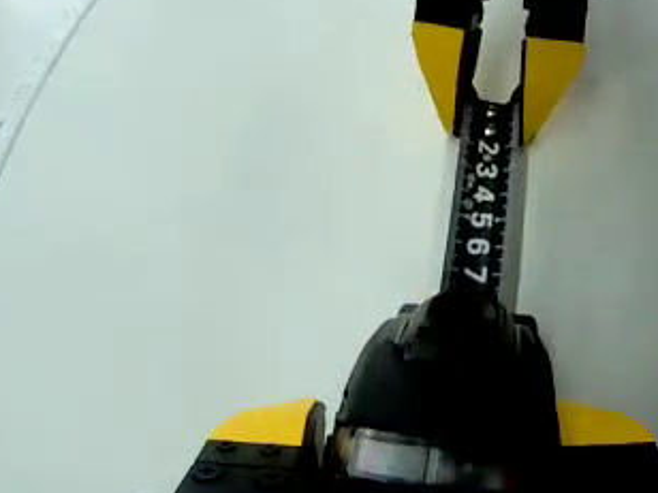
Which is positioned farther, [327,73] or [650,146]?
[327,73]

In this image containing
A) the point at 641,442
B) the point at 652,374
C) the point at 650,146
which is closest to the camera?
the point at 641,442

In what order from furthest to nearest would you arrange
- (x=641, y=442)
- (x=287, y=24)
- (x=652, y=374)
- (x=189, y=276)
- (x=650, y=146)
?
(x=287, y=24)
(x=189, y=276)
(x=650, y=146)
(x=652, y=374)
(x=641, y=442)

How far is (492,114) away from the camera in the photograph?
0.565 feet

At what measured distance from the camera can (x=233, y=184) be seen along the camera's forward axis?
212mm

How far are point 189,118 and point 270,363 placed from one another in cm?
14.1

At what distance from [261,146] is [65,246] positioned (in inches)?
5.49

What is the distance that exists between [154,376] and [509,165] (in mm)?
180

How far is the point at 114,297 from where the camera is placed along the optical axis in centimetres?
21.4

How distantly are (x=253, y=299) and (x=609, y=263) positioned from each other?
14.5 cm

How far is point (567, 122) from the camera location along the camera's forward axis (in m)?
0.17

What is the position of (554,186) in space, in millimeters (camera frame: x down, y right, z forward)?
(-23, 90, 164)

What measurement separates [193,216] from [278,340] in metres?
0.08

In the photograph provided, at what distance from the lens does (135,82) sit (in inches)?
10.60

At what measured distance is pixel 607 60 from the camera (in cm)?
17.3

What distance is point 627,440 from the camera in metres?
0.07

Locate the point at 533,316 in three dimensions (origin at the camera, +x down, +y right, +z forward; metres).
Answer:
(0.027, 0.073, 0.151)

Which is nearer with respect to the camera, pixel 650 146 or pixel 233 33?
pixel 650 146

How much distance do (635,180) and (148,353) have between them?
0.750ft

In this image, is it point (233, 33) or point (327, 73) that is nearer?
point (327, 73)

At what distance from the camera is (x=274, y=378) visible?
17.6 centimetres

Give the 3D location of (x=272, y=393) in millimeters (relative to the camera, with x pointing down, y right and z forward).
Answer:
(58, -25, 174)

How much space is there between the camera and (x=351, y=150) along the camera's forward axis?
19.8 centimetres
